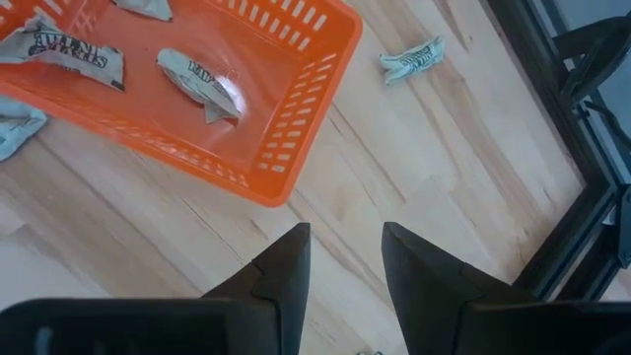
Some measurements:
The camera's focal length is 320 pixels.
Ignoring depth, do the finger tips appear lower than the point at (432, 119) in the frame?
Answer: Yes.
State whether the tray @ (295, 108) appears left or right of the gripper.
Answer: Left, I think.
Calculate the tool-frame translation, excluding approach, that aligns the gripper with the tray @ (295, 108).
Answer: It's 0.9 inches left and 1.1 inches up.
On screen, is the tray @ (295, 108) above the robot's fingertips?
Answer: Yes.
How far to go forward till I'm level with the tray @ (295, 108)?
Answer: Still 3.9 inches.
